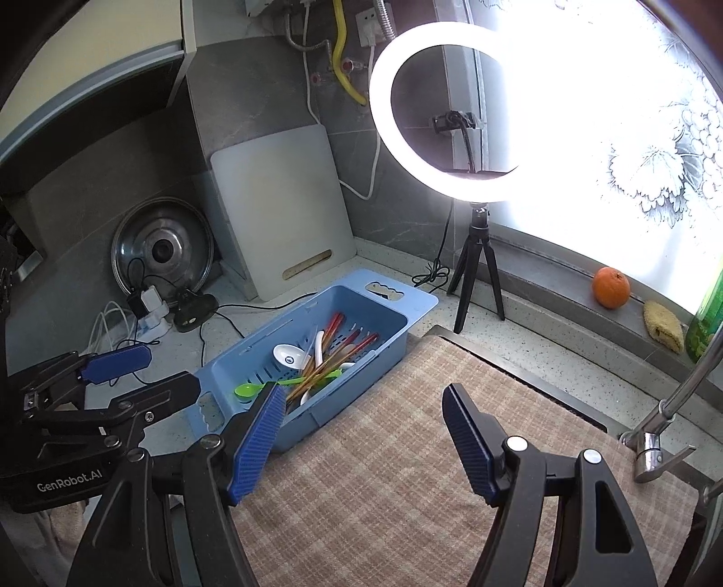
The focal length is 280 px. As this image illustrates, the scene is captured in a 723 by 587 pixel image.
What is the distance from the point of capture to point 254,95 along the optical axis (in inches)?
16.49

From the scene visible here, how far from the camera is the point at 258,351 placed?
1.364 ft

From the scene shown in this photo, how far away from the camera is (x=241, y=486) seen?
6.5 cm

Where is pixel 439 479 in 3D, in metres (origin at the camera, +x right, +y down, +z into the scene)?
(0.081, 0.175, 0.250)

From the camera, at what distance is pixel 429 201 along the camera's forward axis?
0.48 meters

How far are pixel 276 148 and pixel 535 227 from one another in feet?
1.78

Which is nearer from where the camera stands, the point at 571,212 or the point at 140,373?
the point at 571,212

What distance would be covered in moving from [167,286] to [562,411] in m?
0.85

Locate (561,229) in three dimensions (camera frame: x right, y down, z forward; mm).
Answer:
(359, -153, 394)

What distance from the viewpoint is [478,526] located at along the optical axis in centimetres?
20.0

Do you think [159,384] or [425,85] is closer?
[159,384]

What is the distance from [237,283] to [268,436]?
641 mm

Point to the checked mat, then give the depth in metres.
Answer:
(407, 452), 0.282 metres

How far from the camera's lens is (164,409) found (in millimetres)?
103

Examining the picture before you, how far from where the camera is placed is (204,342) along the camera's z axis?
53.1 centimetres

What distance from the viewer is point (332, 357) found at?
0.42 metres

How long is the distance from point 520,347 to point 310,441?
0.36m
